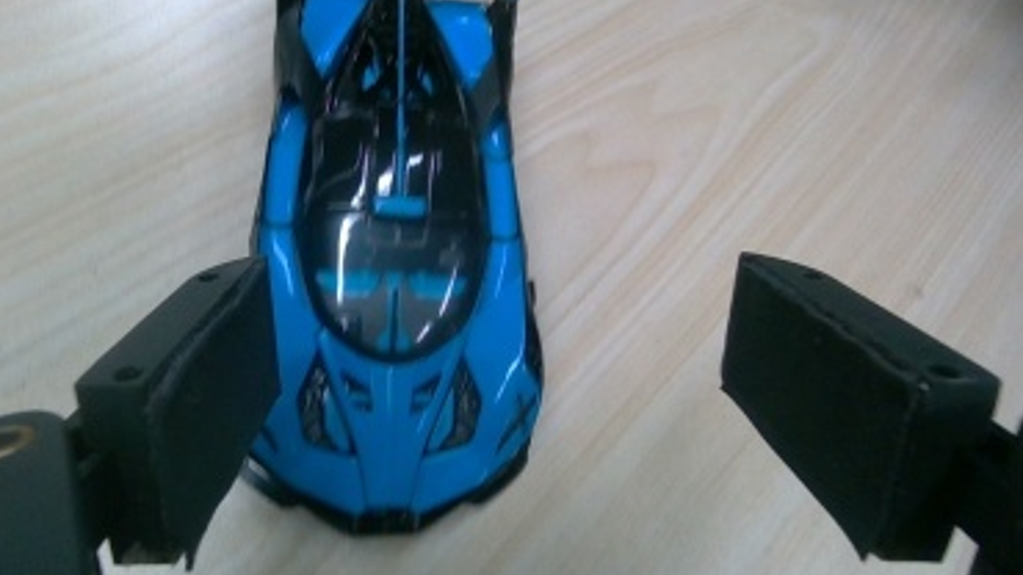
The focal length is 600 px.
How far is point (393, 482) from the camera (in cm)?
12.3
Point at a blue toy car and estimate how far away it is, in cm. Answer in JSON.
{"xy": [396, 438], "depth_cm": 12.5}
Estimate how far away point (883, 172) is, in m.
0.218
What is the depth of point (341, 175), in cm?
14.3
